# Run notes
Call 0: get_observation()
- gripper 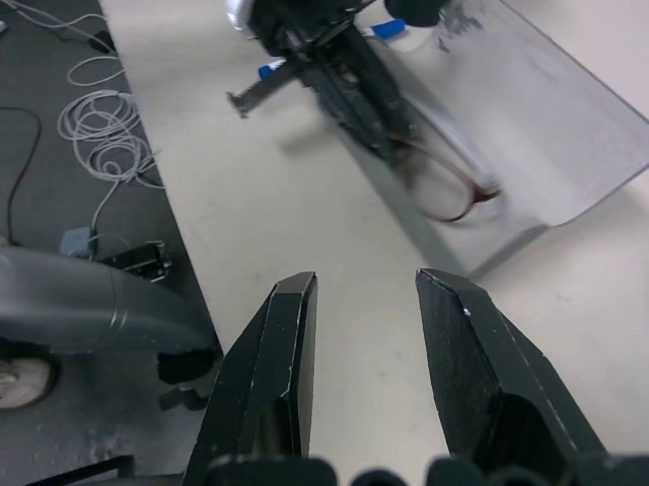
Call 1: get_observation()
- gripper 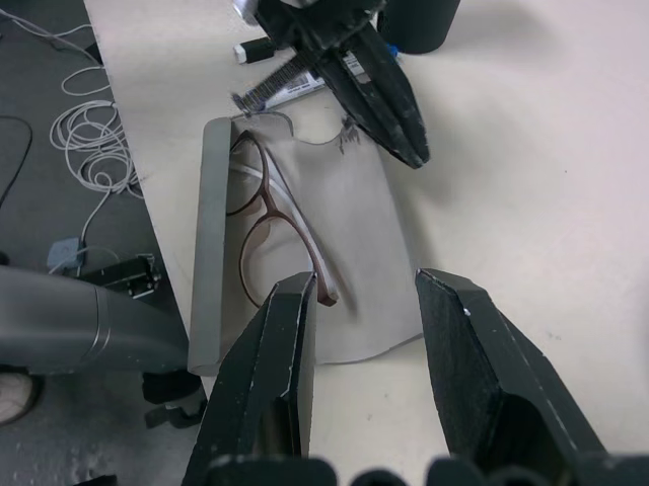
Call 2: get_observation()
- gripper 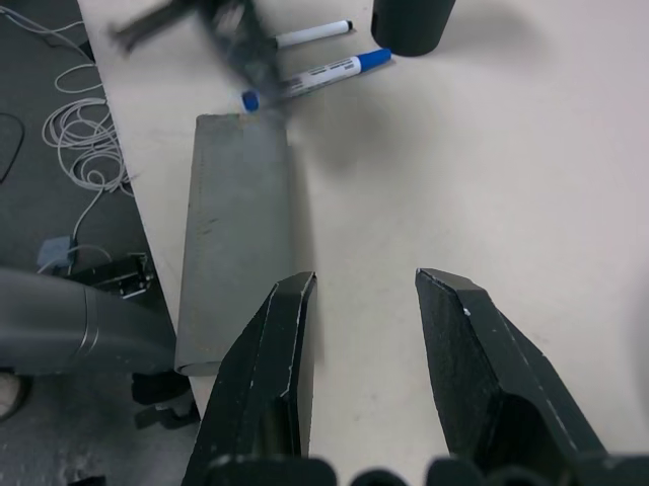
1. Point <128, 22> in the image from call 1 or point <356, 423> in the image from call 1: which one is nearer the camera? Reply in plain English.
Closer: point <356, 423> in the image from call 1
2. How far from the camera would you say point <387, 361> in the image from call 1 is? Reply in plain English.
The depth is 188 millimeters.
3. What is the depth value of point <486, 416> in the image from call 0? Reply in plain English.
It's about 63 millimeters away.
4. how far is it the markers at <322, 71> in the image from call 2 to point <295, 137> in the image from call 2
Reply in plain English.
My estimate is 54 millimeters.
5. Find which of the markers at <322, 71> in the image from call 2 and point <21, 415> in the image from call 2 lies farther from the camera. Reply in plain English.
Farther: point <21, 415> in the image from call 2
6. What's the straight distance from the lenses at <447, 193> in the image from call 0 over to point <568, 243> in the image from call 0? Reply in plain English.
roughly 69 millimeters
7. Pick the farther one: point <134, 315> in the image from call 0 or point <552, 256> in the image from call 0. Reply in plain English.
That would be point <134, 315> in the image from call 0.
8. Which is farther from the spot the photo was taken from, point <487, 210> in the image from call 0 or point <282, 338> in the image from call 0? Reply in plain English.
Point <487, 210> in the image from call 0 is more distant.
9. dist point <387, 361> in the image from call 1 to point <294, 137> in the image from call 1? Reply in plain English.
Roughly 145 millimeters in a straight line.
